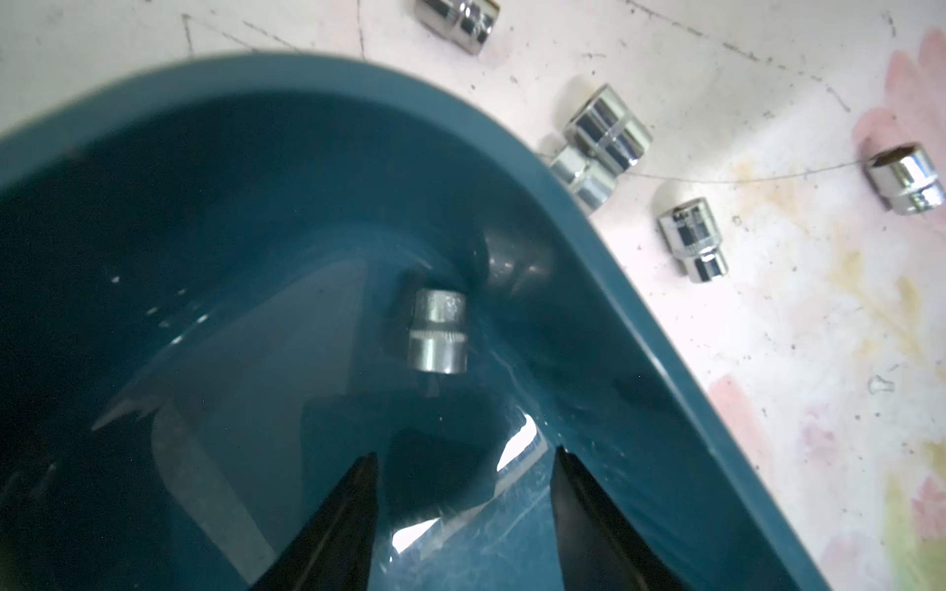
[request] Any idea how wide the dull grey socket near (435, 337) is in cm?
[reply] It's about 1.8cm across.
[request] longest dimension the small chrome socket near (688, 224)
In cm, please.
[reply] 3.1cm end to end.
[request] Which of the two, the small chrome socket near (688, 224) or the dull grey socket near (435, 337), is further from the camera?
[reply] That's the small chrome socket.
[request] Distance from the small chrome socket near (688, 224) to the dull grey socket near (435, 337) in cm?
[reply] 10.4cm
